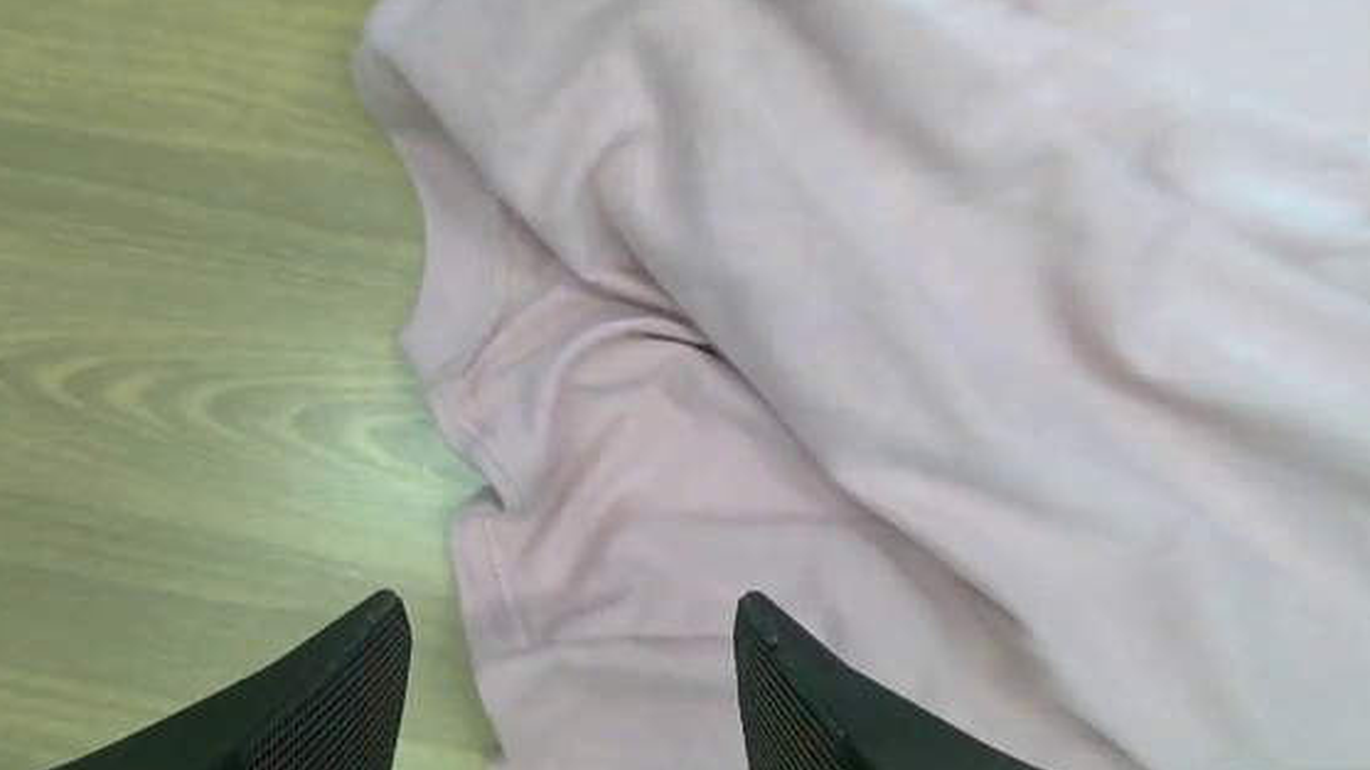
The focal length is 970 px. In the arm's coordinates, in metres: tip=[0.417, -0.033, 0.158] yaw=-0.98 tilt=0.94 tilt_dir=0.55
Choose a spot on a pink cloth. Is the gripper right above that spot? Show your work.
Pink cloth: pixel (886, 284)
Spot straight below the gripper: (561, 586)
Offset right in the image ≈ 0.101 m
Offset up in the image ≈ 0.093 m
Image right, in the arm's axes = (cos(yaw), sin(yaw)) = (cos(-0.98), sin(-0.98)) = (0.557, -0.830)
Image up, in the arm's axes = (-sin(yaw), cos(yaw)) = (0.830, 0.557)
Move = offset right × image right + offset up × image up = 0.101 × (0.557, -0.830) + 0.093 × (0.830, 0.557) = (0.133, -0.032) m
Goal = tip + move = (0.417, -0.033) + (0.133, -0.032) = (0.550, -0.065) m
Length of the move = √(0.133² + (-0.032)²) = 0.137 m
Lined up (within 0.02 m)? 0.137 ≥ 0.02, so no
